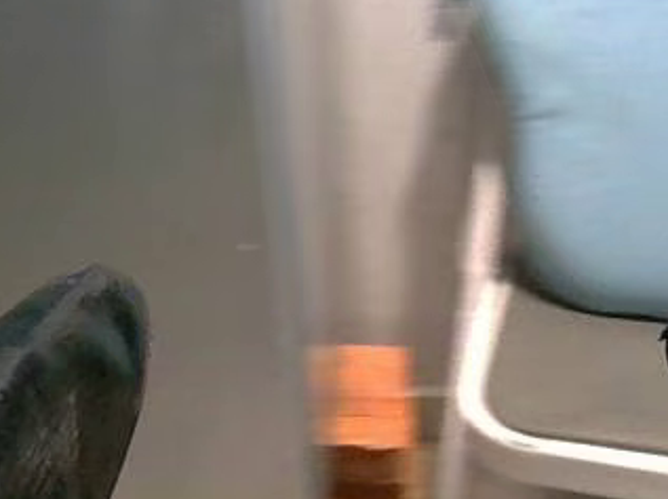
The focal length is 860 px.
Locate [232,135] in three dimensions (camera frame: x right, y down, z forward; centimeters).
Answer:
(-6.3, -7.0, 52.7)

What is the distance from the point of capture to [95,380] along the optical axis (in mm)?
83

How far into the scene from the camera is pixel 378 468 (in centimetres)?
96.9

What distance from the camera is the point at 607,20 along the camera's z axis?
0.75 meters

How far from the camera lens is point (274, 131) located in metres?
0.53

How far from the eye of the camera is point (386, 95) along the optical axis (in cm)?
97.3

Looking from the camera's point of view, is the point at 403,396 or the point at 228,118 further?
the point at 403,396

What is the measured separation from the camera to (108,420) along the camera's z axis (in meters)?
0.09

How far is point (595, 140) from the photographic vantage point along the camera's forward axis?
30.11 inches

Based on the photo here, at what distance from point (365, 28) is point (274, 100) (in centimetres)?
44.3

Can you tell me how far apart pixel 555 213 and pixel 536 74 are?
5.05 inches

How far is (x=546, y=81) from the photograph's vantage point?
0.77 meters

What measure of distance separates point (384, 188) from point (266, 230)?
19.41 inches

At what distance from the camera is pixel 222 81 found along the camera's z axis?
51.0 centimetres

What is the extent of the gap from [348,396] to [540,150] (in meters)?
0.41

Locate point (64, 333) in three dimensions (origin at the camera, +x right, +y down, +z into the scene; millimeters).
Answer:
(-26, 8, 79)

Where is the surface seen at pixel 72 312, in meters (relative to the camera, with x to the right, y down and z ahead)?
(-0.026, 0.006, 0.084)

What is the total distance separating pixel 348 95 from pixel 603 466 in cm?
51.5
